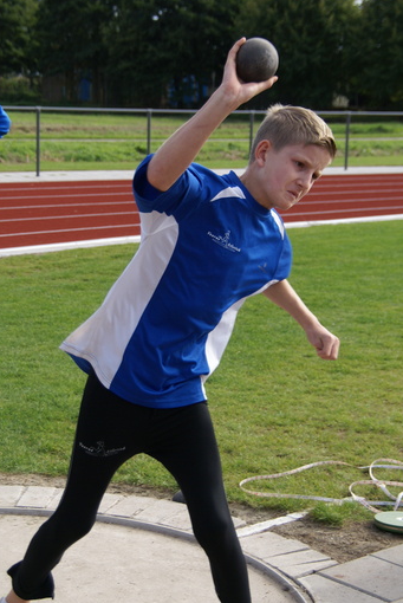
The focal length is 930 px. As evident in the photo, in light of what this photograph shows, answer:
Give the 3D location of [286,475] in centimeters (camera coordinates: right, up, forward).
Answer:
(43, -87, 468)

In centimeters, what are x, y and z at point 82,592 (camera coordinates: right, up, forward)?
(-44, -107, 344)

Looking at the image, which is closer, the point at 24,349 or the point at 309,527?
the point at 309,527

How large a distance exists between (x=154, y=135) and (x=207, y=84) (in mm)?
40904

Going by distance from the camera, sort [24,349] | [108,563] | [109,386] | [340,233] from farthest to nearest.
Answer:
[340,233] > [24,349] > [108,563] > [109,386]

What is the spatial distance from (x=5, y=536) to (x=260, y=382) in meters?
2.87

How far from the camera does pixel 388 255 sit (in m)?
12.2

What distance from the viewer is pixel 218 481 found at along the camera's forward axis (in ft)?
9.02

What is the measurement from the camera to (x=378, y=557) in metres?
3.77

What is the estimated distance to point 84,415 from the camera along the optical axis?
279 cm

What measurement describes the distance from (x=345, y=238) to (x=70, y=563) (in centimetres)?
1068

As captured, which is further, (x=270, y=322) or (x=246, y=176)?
(x=270, y=322)

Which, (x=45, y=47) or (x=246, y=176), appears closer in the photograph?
(x=246, y=176)

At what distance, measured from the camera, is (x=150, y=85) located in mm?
69092

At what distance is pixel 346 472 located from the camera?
188 inches

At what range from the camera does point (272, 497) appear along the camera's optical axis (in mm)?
4385

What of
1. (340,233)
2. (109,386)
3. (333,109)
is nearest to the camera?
(109,386)

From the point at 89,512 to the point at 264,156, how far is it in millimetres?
1186

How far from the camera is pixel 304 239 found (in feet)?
44.7

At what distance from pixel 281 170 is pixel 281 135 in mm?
101

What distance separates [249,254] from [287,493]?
6.65ft

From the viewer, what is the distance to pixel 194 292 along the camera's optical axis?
2.69 m

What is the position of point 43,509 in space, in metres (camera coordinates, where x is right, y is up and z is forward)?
(-0.71, -0.92, 4.16)
